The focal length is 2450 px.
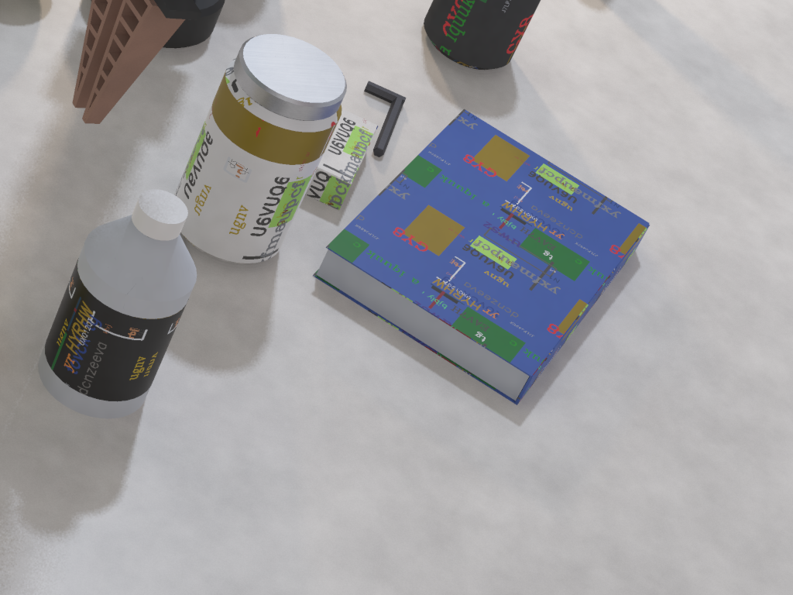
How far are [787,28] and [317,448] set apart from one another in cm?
83.2

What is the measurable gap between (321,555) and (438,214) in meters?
0.342

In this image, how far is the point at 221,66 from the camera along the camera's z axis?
180.1 centimetres

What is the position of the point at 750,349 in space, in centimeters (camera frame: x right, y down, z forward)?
(25.7, 3.8, 178.4)

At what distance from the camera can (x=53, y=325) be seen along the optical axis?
1.471m

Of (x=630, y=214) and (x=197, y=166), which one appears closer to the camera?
(x=197, y=166)

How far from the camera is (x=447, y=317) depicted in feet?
5.352

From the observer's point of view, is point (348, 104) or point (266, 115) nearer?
point (266, 115)

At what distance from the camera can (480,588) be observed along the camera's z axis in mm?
1487

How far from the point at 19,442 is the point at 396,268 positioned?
327mm

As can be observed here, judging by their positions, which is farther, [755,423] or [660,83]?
[660,83]

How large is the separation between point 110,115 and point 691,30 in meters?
0.615

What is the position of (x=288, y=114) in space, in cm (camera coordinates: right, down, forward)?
(-6.8, -11.6, 155.2)

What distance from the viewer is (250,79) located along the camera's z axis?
1550 mm

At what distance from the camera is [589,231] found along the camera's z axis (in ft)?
5.809

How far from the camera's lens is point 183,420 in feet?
4.922

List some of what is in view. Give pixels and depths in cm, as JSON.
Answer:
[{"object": "jar", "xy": [260, 148], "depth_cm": 156.6}, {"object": "bottle", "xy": [120, 310], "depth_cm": 142.0}]

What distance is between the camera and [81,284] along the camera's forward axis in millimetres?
1429
